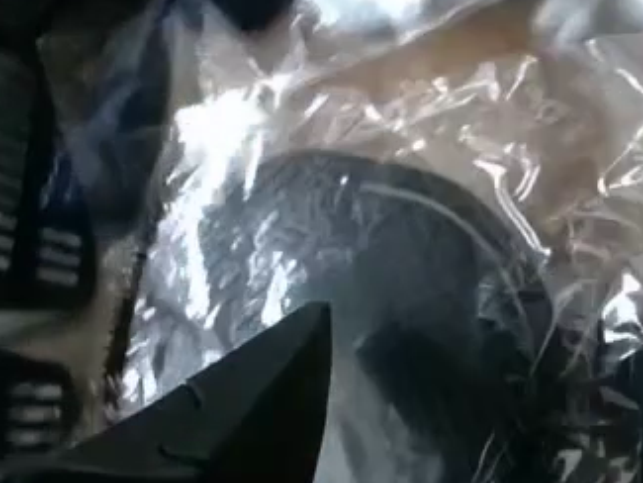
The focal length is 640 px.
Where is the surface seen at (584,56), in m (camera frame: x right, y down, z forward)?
(0.052, -0.037, 0.122)

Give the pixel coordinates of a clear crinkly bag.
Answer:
[382, 268]

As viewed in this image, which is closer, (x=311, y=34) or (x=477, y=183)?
(x=477, y=183)

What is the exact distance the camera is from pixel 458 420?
121mm

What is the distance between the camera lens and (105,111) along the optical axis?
24.1 centimetres

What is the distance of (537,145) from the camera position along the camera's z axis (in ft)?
0.402

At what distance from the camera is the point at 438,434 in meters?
0.124

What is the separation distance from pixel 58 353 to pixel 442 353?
0.519 feet

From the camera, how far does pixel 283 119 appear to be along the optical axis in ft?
0.579

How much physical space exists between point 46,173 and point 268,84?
98 mm

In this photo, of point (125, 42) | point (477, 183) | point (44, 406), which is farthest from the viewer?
point (125, 42)

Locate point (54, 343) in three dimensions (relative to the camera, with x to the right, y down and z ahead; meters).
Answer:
(-0.090, 0.035, 0.233)

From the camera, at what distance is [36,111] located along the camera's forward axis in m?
0.240

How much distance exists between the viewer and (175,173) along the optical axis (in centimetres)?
20.9

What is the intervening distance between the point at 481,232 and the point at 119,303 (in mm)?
148

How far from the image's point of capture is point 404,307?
0.438 ft

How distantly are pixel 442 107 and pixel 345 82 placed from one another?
0.109ft

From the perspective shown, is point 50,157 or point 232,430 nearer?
point 232,430
